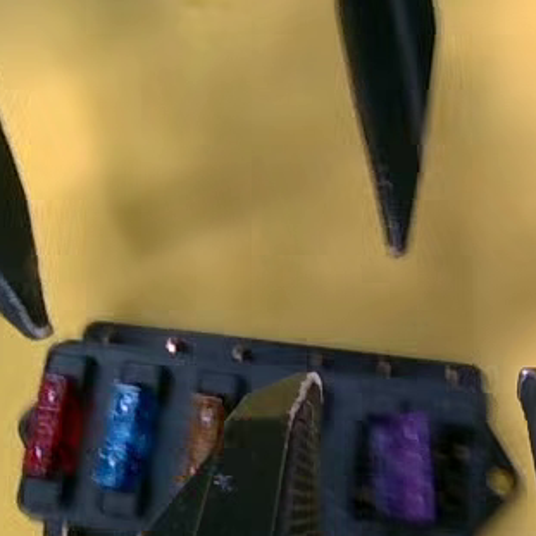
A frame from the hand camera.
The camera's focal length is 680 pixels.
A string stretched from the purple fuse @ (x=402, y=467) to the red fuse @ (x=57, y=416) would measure 3 inches.
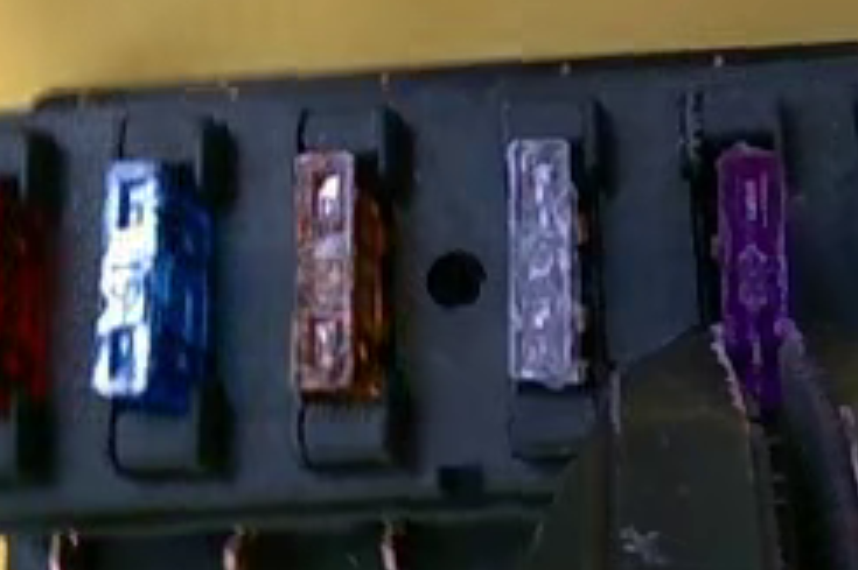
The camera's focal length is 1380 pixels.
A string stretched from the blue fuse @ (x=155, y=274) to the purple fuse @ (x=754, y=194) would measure 2 inches.
